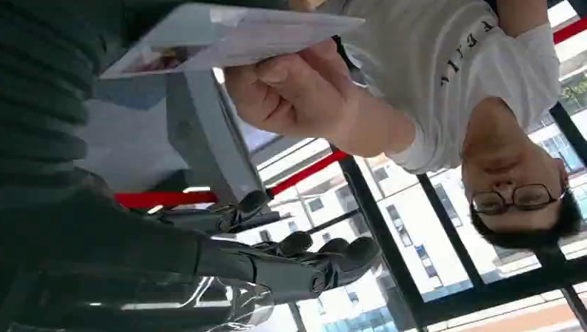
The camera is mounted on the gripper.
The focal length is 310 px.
**From the camera, how far is the spot at <178, 170> in metres?**
Roughly 3.50 m.

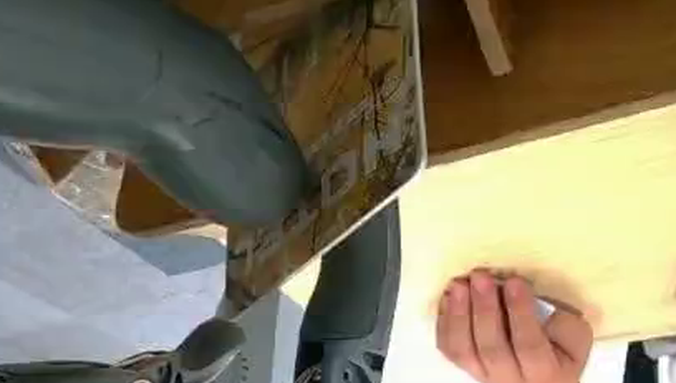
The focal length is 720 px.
**From the camera, how far is the spot at <613, 150> in metres?**
Roughly 0.37 m.

